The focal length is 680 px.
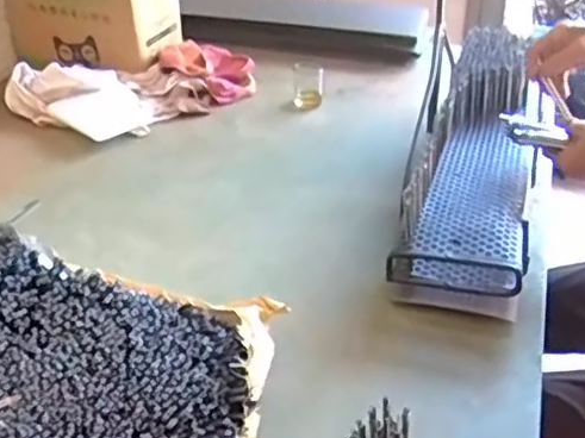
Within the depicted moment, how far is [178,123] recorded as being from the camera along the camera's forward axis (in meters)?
1.242

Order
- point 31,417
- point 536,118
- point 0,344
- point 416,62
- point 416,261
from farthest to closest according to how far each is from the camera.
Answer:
point 416,62 → point 536,118 → point 416,261 → point 0,344 → point 31,417

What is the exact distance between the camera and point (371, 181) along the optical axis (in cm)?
103.2

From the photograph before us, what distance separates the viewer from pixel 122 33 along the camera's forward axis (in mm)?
1321

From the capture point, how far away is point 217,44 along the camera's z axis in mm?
1509

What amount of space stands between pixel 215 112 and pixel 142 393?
804 mm

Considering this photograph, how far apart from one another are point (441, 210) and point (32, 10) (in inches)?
38.27

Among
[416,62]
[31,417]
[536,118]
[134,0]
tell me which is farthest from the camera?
[416,62]

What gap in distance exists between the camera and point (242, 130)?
1.234 meters

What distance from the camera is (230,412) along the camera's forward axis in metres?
0.563

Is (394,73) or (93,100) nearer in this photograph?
(93,100)

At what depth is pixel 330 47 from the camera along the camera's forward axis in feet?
4.670

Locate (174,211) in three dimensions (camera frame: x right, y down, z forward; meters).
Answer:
(-0.176, -0.012, 1.027)

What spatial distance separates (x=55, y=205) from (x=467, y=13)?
174.2cm

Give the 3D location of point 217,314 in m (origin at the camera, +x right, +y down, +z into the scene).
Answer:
(-0.073, 0.094, 0.670)

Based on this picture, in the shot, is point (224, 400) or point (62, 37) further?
point (62, 37)

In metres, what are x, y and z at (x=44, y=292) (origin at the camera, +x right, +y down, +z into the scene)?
(-0.239, 0.071, 0.670)

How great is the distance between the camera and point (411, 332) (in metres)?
0.759

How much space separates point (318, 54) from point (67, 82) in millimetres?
511

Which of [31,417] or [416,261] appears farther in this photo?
[416,261]

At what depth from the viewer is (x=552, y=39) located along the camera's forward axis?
3.039 ft

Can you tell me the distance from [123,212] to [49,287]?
342 mm

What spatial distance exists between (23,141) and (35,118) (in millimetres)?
67
